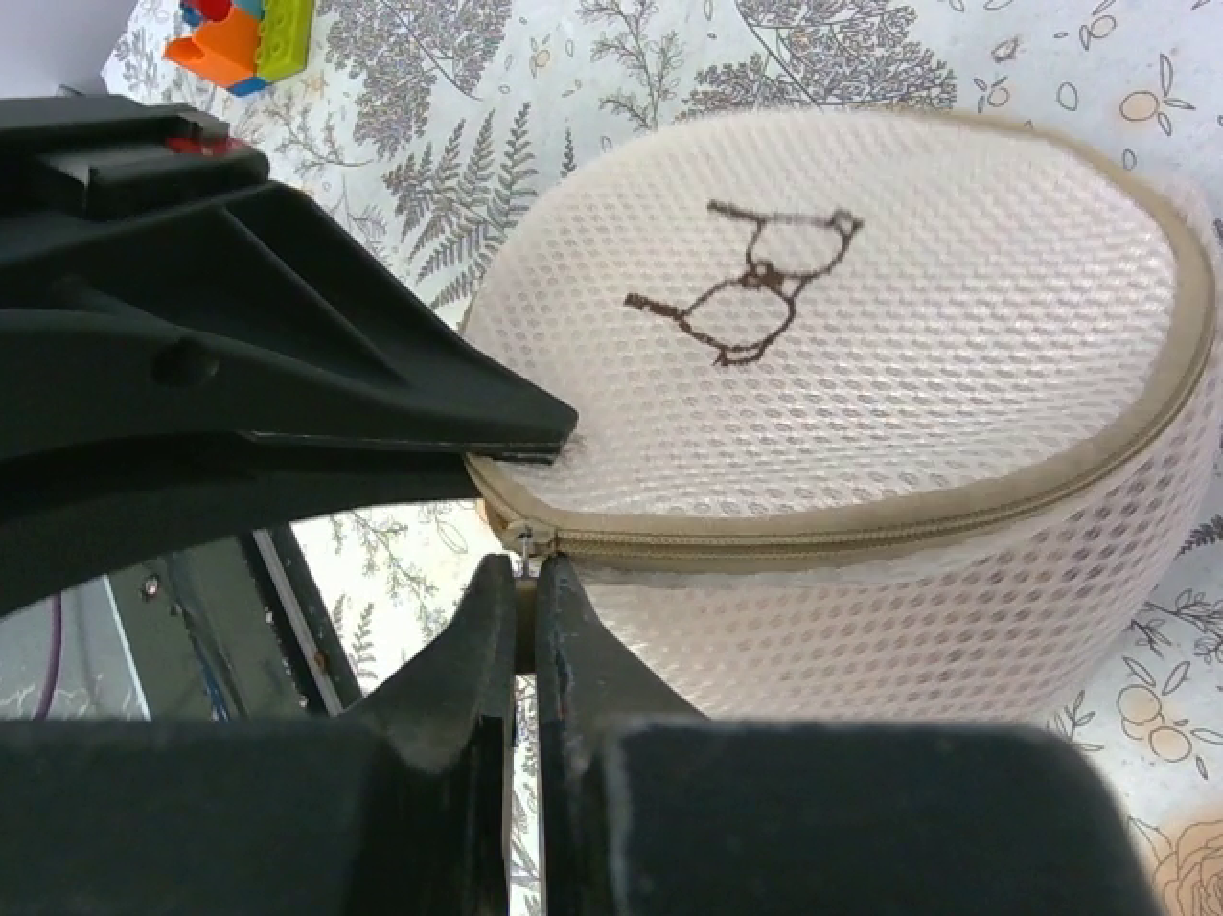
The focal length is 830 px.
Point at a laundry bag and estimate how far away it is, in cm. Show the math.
Position in the image: (867, 317)
Opposite edges: (581, 415), (1222, 415)
Size in the image = 1222 - 581 = 641 px
Real size ≈ 12.4 cm
Distance from the camera = focal length * real size / size in the image = 830 * 12.4 / 641 = 16.1 cm
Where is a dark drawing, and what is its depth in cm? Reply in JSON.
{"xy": [781, 282], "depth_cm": 18.4}
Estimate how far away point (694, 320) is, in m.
0.183
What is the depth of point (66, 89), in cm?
66.4
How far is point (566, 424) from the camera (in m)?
0.166
